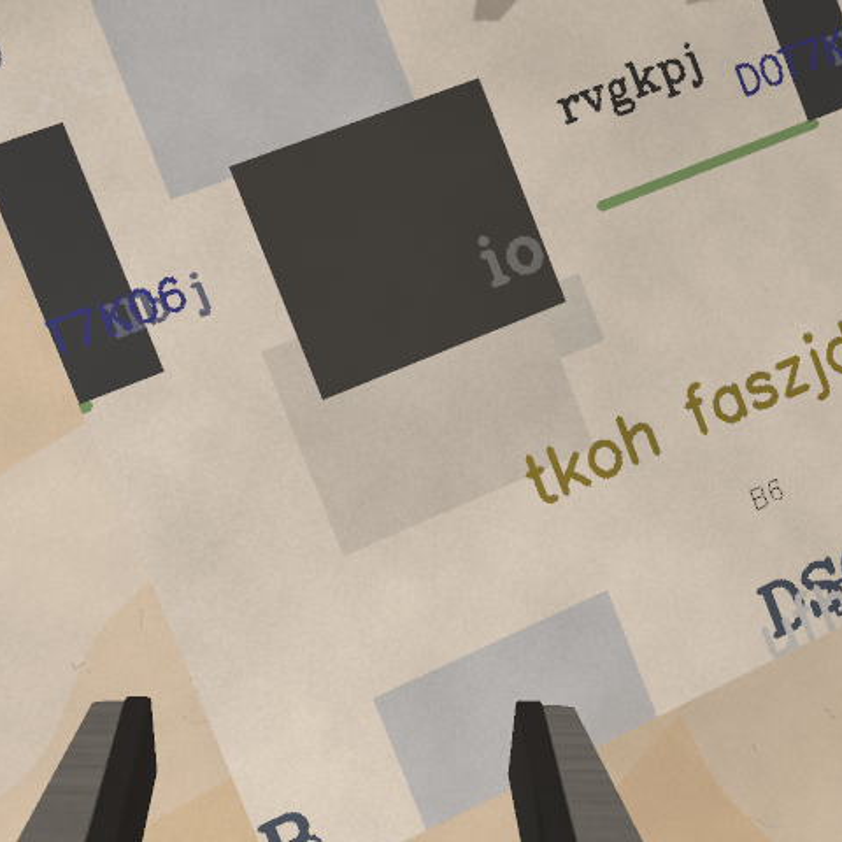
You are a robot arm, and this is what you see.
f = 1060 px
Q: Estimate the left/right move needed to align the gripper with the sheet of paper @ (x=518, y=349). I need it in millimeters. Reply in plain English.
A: The left-right offset of the sheet of paper @ (x=518, y=349) with respect to the end effector is 37 mm to the right.
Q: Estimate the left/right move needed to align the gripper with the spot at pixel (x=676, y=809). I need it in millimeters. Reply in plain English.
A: The left-right offset of the spot at pixel (x=676, y=809) with respect to the end effector is 70 mm to the right.
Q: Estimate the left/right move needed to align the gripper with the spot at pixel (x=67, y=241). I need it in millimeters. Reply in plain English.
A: The left-right offset of the spot at pixel (x=67, y=241) with respect to the end effector is 52 mm to the left.
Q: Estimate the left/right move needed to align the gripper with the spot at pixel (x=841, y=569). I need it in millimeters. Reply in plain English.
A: The left-right offset of the spot at pixel (x=841, y=569) with respect to the end effector is 108 mm to the right.
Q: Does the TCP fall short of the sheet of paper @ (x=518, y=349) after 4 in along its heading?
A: yes
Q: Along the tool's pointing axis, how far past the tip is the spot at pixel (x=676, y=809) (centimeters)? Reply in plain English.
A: The approach-axis offset between the TCP and the spot at pixel (x=676, y=809) is 9.1 cm.
